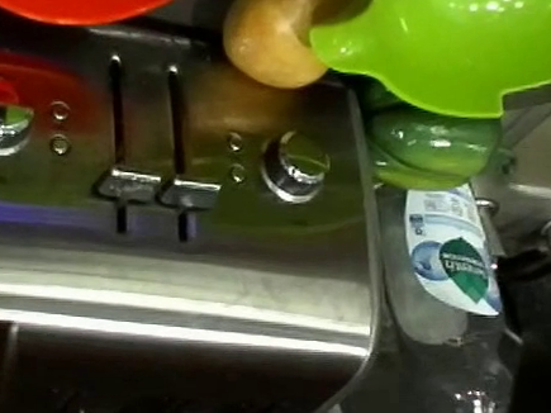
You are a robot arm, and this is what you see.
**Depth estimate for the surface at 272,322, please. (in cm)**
About 47.6 cm.

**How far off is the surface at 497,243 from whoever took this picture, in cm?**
Looks like 81.2 cm.

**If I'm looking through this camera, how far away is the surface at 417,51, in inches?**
I'd estimate 19.7 in.

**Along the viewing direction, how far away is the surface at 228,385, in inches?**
19.0 in.

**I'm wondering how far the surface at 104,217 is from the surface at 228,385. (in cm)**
Just about 11.3 cm.

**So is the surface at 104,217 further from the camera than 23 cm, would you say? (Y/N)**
Y

